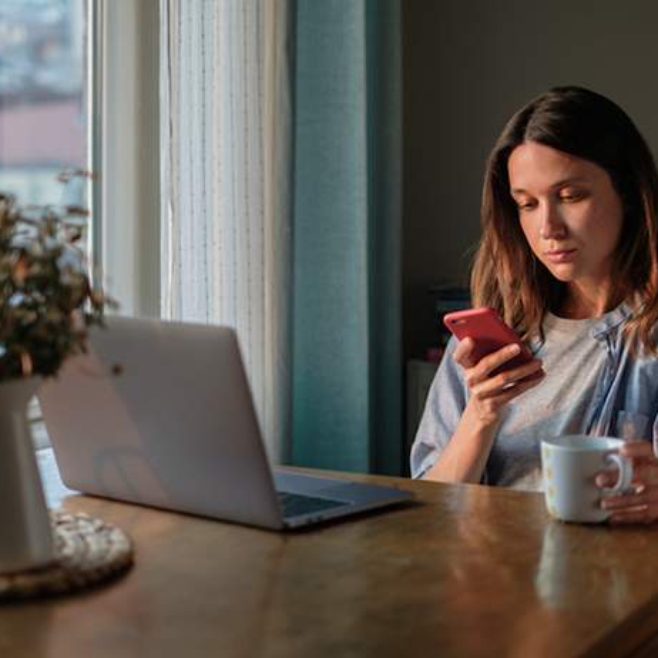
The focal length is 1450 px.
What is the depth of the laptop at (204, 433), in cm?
133.3
